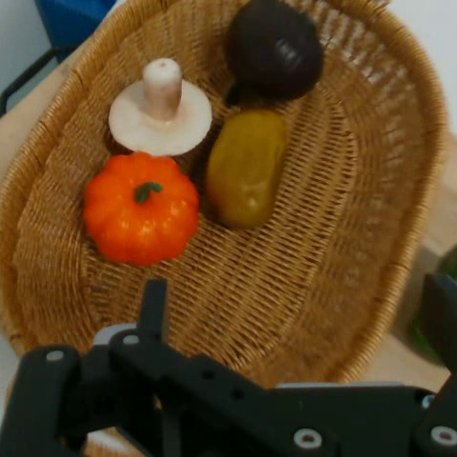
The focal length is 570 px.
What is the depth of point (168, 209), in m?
0.396
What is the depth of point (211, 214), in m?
0.449
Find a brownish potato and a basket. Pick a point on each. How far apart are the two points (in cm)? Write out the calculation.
Brownish potato: at (246, 168), depth ≈ 40.9 cm
Basket: at (413, 239), depth ≈ 37.0 cm
Difference across the image ≈ 11.5 cm
Depth difference = 40.9 - 37.0 = 3.9 cm
Straight-line distance = √(difference across the image² + depth difference²) = √(11.5² + 3.9²) = 12.1 cm
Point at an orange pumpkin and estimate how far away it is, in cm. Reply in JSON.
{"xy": [140, 210], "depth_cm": 39.3}
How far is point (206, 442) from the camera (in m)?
0.112
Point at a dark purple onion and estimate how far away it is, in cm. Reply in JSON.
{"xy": [274, 49], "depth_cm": 42.2}
